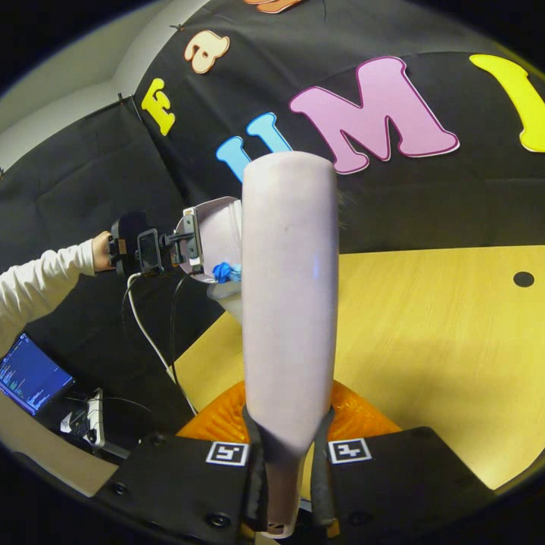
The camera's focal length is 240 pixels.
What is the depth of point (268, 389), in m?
0.086
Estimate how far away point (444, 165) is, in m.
0.457
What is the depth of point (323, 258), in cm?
8.4
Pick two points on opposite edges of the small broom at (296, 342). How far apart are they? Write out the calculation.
Real size: about 3.6 cm
Opposite edges: (243, 341), (335, 344)
Size in pixels = sqrt((335 - 243)^2 + (344 - 341)^2) = 92 px
